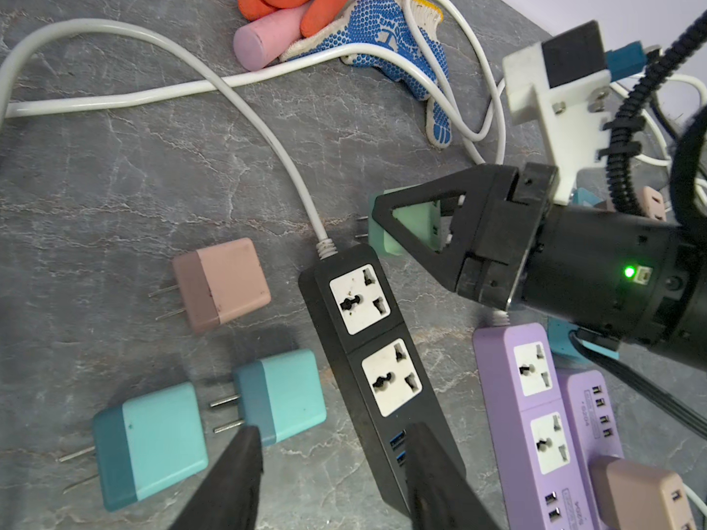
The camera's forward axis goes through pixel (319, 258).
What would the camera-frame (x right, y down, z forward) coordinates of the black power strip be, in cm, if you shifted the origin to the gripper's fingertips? (2.2, -0.8, 11.4)
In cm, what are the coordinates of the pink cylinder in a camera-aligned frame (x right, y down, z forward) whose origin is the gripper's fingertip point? (-4.4, -18.6, 12.7)
